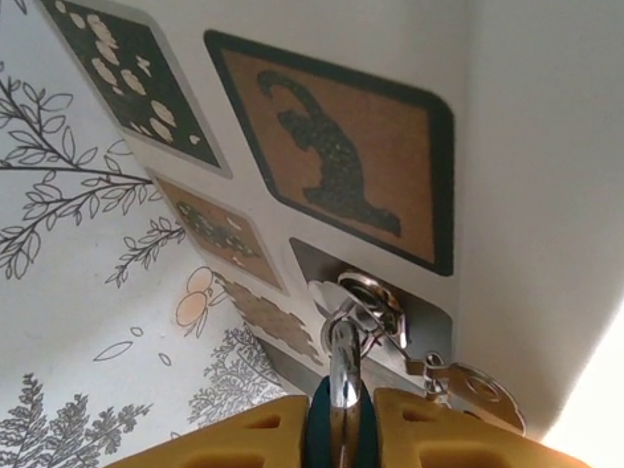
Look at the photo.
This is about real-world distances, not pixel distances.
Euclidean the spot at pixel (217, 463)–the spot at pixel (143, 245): 0.05 m.
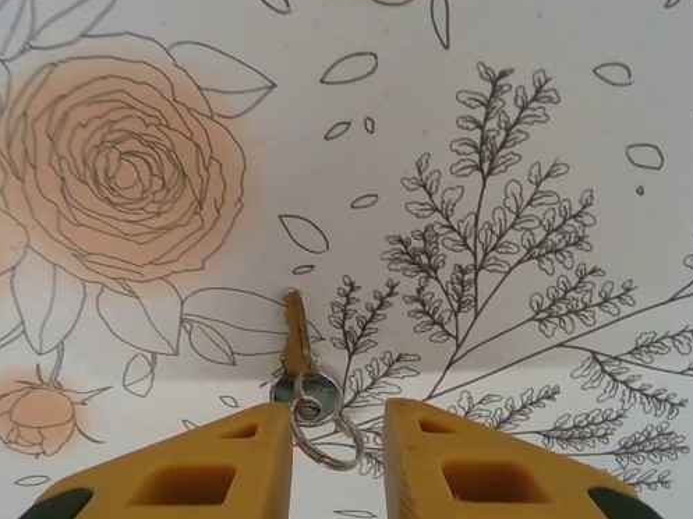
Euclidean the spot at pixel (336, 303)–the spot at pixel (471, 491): 0.04 m.
